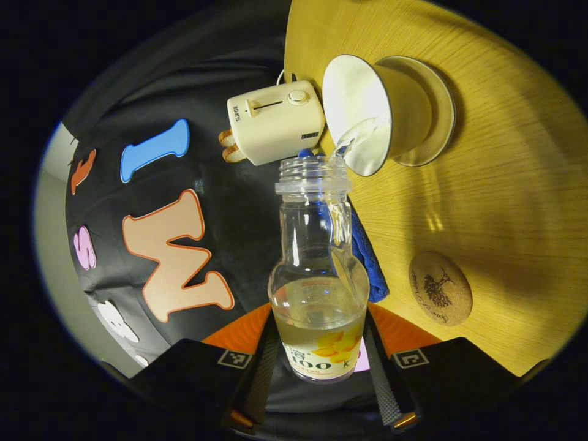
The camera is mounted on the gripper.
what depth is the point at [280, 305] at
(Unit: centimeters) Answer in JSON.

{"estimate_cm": 9.9}

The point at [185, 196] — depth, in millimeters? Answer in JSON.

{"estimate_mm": 470}

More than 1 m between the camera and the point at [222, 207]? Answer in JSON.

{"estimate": false}

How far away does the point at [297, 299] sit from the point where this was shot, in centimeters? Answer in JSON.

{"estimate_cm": 9.3}

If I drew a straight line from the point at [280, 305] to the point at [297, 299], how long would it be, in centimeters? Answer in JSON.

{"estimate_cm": 1.3}

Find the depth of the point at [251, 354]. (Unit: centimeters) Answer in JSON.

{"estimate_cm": 7.1}

